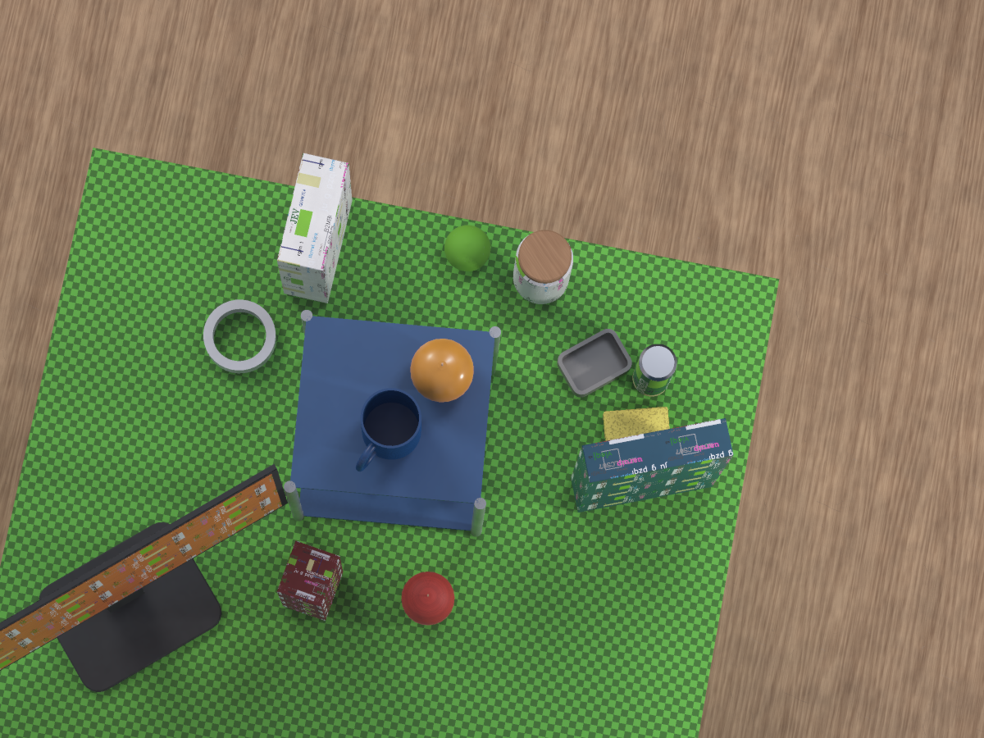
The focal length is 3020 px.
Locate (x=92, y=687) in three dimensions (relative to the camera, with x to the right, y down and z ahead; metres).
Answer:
(-0.560, 0.446, 4.225)

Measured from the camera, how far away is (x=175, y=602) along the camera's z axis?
4.249 metres

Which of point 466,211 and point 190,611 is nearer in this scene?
point 190,611

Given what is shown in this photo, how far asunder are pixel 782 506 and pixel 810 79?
74.2cm

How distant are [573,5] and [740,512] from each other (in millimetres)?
922

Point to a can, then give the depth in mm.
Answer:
(654, 370), 4199 mm

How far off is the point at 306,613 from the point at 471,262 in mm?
550

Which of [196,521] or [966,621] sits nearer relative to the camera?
[196,521]

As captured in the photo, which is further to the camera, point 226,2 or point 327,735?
point 226,2

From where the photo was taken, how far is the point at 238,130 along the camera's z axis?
5150mm

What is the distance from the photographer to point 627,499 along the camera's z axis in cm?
426.1

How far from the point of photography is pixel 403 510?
14.056ft

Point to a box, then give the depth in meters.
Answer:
[650,465], 4.006 meters

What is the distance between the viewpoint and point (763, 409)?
5.085 meters

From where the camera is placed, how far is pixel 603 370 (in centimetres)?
433.1

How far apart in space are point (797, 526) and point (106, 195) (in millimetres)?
1371

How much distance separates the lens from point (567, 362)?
4.331m

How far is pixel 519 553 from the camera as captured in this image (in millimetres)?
4283

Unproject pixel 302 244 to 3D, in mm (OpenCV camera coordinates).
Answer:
(-259, -170, 4129)
